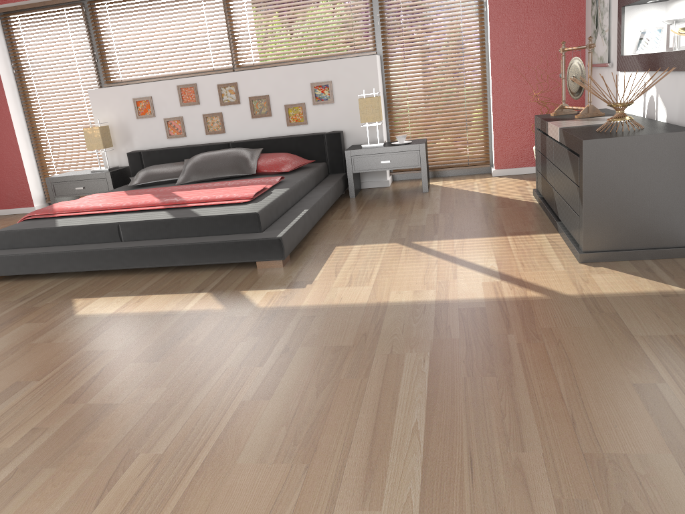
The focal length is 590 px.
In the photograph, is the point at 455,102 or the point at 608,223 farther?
the point at 455,102

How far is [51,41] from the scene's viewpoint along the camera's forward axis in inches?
240

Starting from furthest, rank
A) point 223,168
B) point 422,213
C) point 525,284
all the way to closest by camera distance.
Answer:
point 223,168, point 422,213, point 525,284

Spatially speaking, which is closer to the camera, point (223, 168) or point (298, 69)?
point (223, 168)

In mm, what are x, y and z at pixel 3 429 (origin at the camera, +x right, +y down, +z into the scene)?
(-1140, 580, 1996)

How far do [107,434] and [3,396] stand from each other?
0.63 m

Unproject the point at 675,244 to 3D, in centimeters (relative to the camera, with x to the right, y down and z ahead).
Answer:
(162, -6, 288)

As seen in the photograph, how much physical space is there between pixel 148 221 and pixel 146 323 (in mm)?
1048

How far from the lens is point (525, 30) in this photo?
517cm

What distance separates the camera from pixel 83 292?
3422mm

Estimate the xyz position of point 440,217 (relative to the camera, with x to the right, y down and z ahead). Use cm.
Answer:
(70, -28, 424)

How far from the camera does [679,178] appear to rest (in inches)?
110

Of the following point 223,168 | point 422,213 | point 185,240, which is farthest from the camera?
point 223,168

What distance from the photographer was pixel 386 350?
2257 mm

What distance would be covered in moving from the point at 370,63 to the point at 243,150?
4.58 ft

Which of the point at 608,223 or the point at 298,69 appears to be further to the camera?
the point at 298,69

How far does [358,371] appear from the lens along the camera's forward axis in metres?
2.11

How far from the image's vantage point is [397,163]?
16.9 feet

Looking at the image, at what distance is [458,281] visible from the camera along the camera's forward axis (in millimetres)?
2907

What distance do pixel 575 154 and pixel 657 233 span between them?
1.81ft

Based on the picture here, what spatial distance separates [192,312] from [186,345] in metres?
0.40

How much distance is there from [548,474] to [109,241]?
3090 millimetres

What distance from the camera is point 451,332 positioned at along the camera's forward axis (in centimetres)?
234
